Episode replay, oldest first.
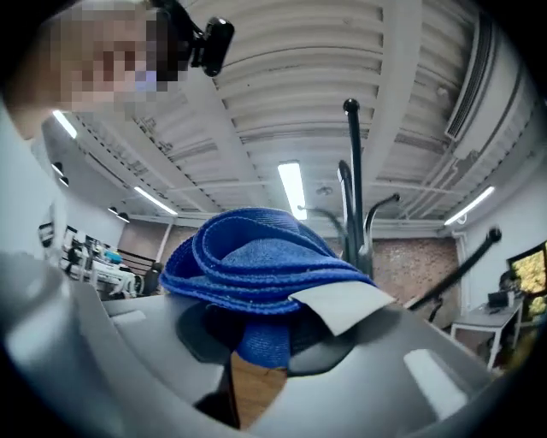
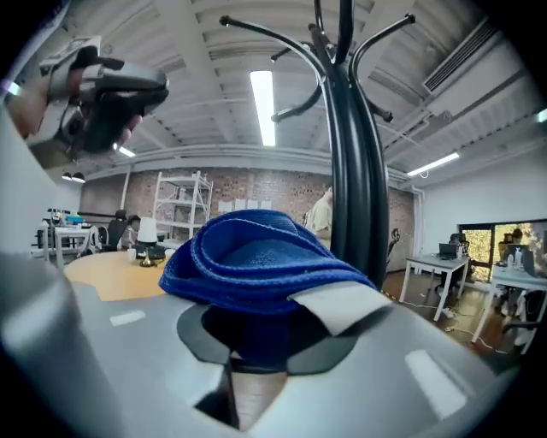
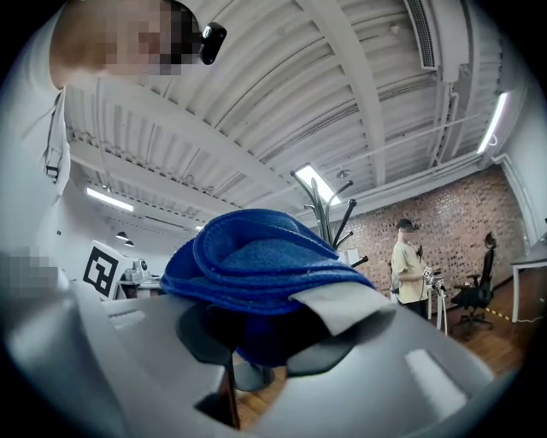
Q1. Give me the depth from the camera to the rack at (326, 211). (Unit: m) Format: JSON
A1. {"estimate_m": 0.48}

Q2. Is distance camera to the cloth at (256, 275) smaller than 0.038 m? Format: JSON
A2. {"estimate": false}

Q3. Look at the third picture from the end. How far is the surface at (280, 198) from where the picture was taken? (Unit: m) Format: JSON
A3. {"estimate_m": 2.45}

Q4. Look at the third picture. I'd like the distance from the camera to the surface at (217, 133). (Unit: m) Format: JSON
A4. {"estimate_m": 1.33}

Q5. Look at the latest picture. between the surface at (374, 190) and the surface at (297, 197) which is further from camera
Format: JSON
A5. {"estimate": "surface at (297, 197)"}

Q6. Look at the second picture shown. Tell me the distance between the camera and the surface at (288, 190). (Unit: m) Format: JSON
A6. {"estimate_m": 2.51}

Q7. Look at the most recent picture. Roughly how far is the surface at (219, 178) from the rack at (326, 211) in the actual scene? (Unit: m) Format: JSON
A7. {"estimate_m": 2.16}

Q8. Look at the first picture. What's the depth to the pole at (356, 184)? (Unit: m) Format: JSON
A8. {"estimate_m": 0.16}

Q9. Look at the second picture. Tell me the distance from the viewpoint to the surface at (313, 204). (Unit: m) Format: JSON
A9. {"estimate_m": 2.50}

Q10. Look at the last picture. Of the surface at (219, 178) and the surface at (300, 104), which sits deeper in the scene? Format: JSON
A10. {"estimate": "surface at (219, 178)"}

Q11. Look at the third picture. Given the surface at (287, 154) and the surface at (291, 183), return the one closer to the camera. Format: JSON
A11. {"estimate": "surface at (287, 154)"}

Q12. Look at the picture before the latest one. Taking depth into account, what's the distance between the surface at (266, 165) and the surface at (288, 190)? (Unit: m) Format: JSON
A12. {"estimate_m": 0.68}

